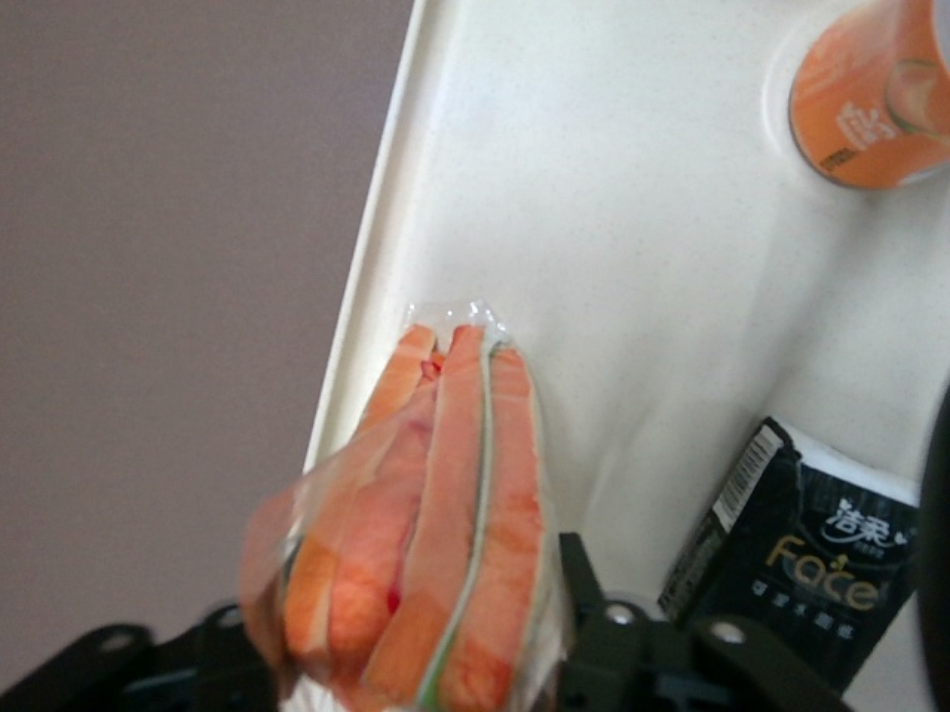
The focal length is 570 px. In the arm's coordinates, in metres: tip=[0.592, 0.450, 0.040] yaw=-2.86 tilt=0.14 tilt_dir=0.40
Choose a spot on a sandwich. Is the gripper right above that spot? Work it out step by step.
Sandwich: at (423, 534)
Going straight down, the gripper lands at: (471, 493)
Error right in the picture ≈ 0.005 m, ignoring height (the point only appears left of the landing spot because of the viewpoint)
Error up in the picture ≈ 0.025 m, ignoring height (the point only appears below the landing spot because of the viewpoint)
Picture right, in the arm's axes = (cos(yaw), sin(yaw)) = (cos(-2.86), sin(-2.86)) = (-0.961, -0.278)
Picture up, in the arm's axes = (-sin(yaw), cos(yaw)) = (0.278, -0.961)
Move = error right × picture right + error up × picture up = 0.005 × (-0.961, -0.278) + 0.025 × (0.278, -0.961) = (0.002, -0.025) m
New position = tip + move = (0.592, 0.450) + (0.002, -0.025) = (0.594, 0.425) m
Length of the move = √(0.002² + (-0.025)²) = 0.025 m
Lined up (within 0.02 m)? 0.025 ≥ 0.02, so no
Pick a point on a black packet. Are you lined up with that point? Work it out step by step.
Black packet: at (802, 551)
Going straight down, the gripper lands at: (471, 493)
Error right in the picture ≈ 0.097 m
Error up in the picture ≈ -0.003 m
Picture right, in the arm's axes = (cos(yaw), sin(yaw)) = (cos(-2.86), sin(-2.86)) = (-0.961, -0.278)
Picture up, in the arm's axes = (-sin(yaw), cos(yaw)) = (0.278, -0.961)
Move = error right × picture right + error up × picture up = 0.097 × (-0.961, -0.278) + (-0.003) × (0.278, -0.961) = (-0.094, -0.024) m
New position = tip + move = (0.592, 0.450) + (-0.094, -0.024) = (0.498, 0.426) m
Length of the move = √((-0.094)² + (-0.024)²) = 0.097 m
Lined up (within 0.02 m)? 0.097 ≥ 0.02, so no
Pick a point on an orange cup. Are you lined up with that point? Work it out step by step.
Orange cup: at (875, 89)
Going straight down, the gripper lands at: (471, 493)
Error right in the picture ≈ 0.101 m
Error up in the picture ≈ 0.113 m
Picture right, in the arm's axes = (cos(yaw), sin(yaw)) = (cos(-2.86), sin(-2.86)) = (-0.961, -0.278)
Picture up, in the arm's axes = (-sin(yaw), cos(yaw)) = (0.278, -0.961)
Move = error right × picture right + error up × picture up = 0.101 × (-0.961, -0.278) + 0.113 × (0.278, -0.961) = (-0.066, -0.137) m
New position = tip + move = (0.592, 0.450) + (-0.066, -0.137) = (0.526, 0.313) m
Length of the move = √((-0.066)² + (-0.137)²) = 0.152 m
Lined up (within 0.02 m)? 0.152 ≥ 0.02, so no
